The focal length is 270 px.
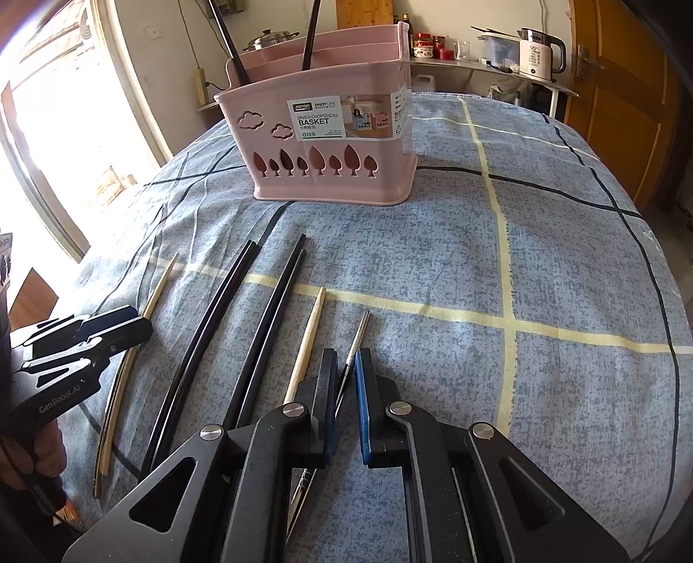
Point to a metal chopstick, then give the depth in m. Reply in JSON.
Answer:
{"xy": [357, 338], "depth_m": 0.133}

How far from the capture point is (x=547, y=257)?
0.140 meters

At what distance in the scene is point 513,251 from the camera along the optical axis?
0.486 ft

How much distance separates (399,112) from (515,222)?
11.3 centimetres

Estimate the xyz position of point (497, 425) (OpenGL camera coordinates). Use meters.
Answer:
(0.069, -0.061, -0.095)

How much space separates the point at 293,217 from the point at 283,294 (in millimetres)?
72

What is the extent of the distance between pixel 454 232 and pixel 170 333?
0.680 ft

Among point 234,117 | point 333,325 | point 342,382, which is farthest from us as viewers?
point 234,117

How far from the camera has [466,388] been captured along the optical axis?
0.109m

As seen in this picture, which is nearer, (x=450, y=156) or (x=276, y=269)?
(x=276, y=269)

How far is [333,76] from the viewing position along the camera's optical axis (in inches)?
4.89

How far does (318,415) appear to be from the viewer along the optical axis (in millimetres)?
78

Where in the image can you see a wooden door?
(624, 87)

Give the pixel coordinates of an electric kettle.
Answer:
(539, 54)

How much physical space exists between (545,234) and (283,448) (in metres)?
0.204

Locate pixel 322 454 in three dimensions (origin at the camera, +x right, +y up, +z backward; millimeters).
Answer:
(-6, -45, -64)

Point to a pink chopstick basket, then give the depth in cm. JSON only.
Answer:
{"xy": [328, 143], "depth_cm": 17.2}

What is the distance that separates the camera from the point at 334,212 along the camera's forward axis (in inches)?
7.76

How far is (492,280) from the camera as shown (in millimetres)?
139

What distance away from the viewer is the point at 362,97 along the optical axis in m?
0.134

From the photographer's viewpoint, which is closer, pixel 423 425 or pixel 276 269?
pixel 423 425
